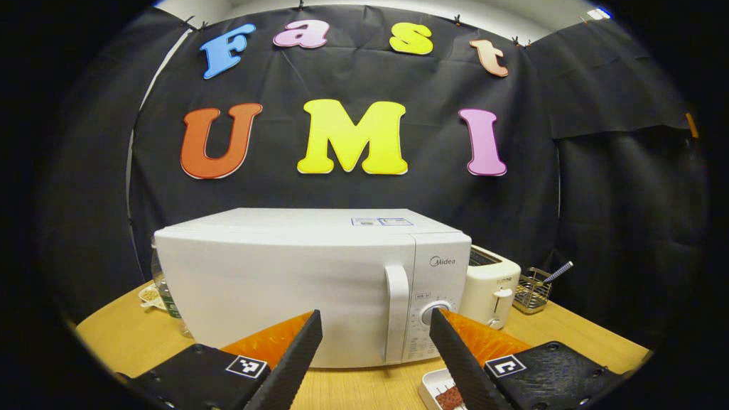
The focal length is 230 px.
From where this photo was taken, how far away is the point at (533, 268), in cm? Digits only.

40.7

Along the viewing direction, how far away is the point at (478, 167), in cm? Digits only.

67.2

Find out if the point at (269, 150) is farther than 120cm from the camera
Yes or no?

no

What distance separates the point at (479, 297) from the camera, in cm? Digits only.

29.1

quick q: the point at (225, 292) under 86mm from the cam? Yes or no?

no

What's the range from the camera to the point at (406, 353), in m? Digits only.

0.249

